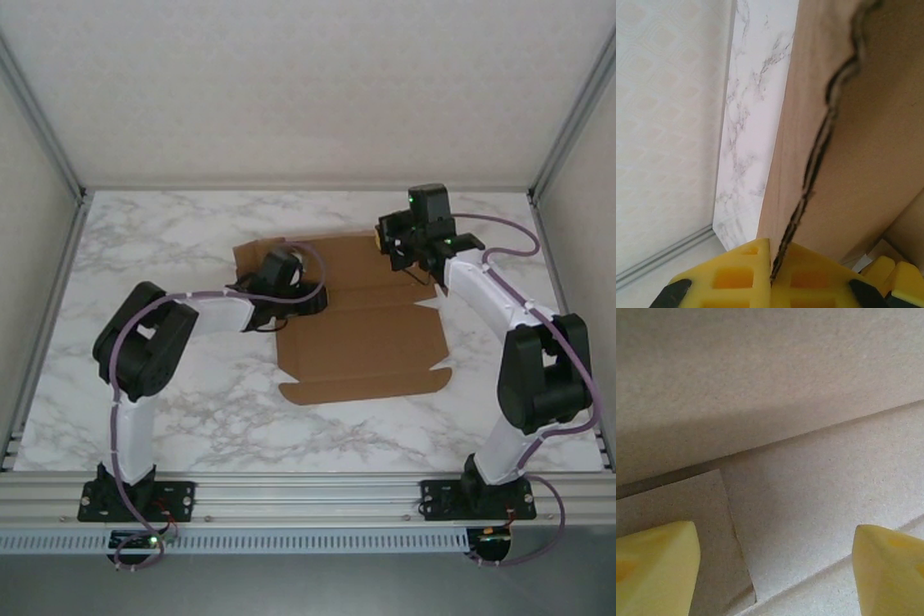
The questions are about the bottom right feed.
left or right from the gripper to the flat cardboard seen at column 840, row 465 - right
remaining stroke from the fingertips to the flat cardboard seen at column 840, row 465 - 3.6 cm
